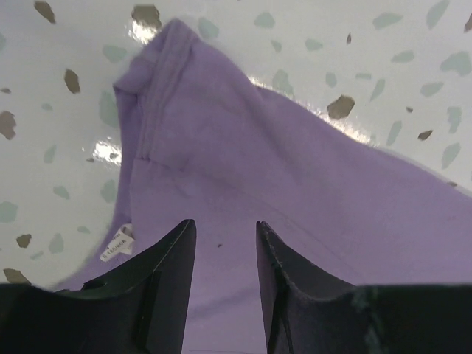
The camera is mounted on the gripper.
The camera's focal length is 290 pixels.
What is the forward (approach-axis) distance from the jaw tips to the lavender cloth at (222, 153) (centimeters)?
About 6.1 cm, forward only.

